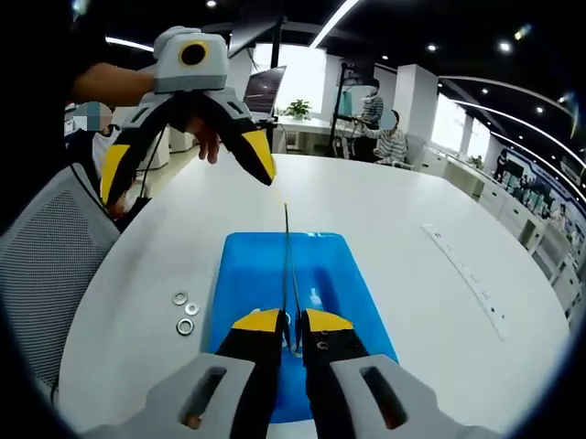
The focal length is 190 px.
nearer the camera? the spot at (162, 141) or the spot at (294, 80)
the spot at (162, 141)
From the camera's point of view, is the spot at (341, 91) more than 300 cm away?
no
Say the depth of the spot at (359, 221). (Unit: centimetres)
34 cm
